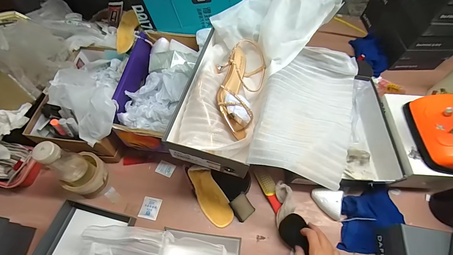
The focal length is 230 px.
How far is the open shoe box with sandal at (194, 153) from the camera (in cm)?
47.6
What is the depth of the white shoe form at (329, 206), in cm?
56.1
